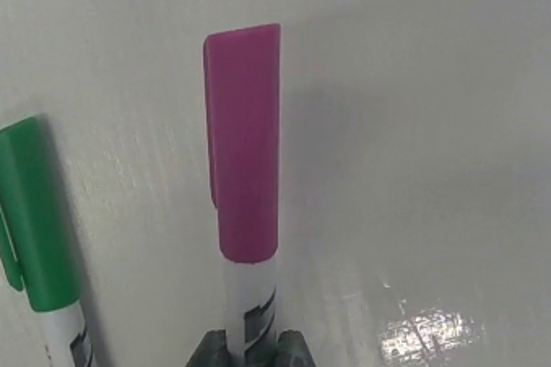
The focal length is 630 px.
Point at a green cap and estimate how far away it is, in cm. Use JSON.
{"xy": [8, 159], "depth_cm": 13.0}
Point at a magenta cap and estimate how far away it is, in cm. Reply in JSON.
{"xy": [242, 57], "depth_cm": 10.0}
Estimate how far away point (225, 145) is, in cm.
10.6
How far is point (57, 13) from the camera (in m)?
0.14
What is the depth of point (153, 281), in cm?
14.9
